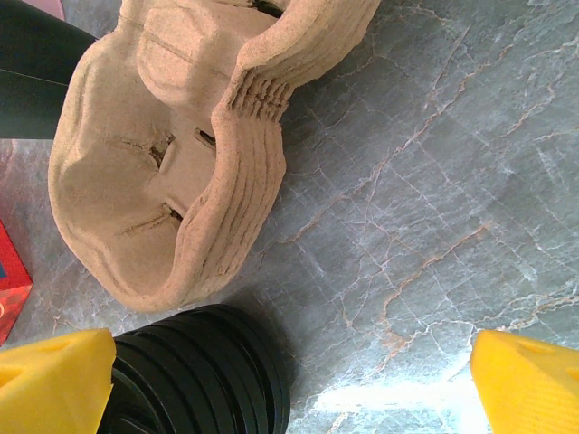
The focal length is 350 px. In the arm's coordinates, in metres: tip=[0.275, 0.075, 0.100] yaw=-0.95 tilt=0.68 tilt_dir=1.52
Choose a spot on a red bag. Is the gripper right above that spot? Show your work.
Red bag: at (14, 279)
Going straight down, the gripper lands at: (392, 280)
Gap right in the picture ≈ -0.359 m
Gap up in the picture ≈ -0.041 m
Picture right, in the arm's axes = (cos(yaw), sin(yaw)) = (cos(-0.95), sin(-0.95)) = (0.582, -0.813)
Picture up, in the arm's axes = (-sin(yaw), cos(yaw)) = (0.813, 0.582)
Move = gap right × picture right + gap up × picture up = -0.359 × (0.582, -0.813) + (-0.041) × (0.813, 0.582) = (-0.242, 0.268) m
Target = tip + move = (0.275, 0.075) + (-0.242, 0.268) = (0.033, 0.343) m
Distance to move = √((-0.242)² + 0.268²) = 0.361 m
Lined up (within 0.02 m)? 0.361 ≥ 0.02, so no
